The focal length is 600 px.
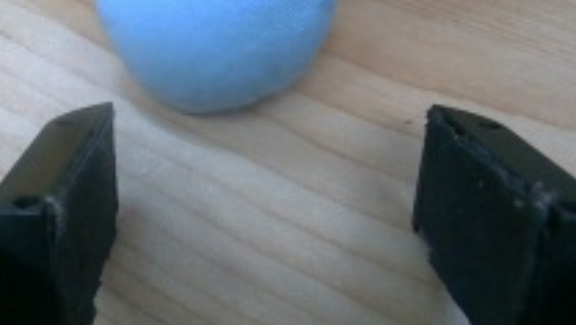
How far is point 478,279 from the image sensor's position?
0.083 metres

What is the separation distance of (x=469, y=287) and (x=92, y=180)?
0.172ft

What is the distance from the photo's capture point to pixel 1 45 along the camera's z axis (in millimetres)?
121

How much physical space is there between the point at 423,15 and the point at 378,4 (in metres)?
0.010

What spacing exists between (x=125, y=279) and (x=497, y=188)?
0.204 ft

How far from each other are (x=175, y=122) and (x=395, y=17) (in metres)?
0.056

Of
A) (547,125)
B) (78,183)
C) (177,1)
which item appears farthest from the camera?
(547,125)

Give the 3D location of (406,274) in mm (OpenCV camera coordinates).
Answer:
(21, 20, 111)

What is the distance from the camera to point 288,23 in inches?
4.20

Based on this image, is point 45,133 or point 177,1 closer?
point 45,133

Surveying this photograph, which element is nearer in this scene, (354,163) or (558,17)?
(354,163)

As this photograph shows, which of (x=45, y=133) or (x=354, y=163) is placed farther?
(x=354, y=163)

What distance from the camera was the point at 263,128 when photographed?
0.121m

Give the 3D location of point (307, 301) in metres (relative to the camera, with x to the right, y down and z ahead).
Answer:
(0.003, 0.024, 0.107)

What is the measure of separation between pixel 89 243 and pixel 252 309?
0.120 feet

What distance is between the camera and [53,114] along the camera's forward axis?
116mm

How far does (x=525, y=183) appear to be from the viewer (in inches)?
2.95

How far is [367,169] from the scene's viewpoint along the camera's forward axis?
0.120 m

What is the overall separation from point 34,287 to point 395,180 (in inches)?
2.89

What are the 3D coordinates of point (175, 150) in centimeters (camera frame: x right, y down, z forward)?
(-2.2, -0.2, 11.6)

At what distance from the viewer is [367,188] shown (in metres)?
0.118

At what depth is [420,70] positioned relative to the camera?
0.433ft

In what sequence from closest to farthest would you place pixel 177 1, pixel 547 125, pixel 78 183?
pixel 78 183
pixel 177 1
pixel 547 125
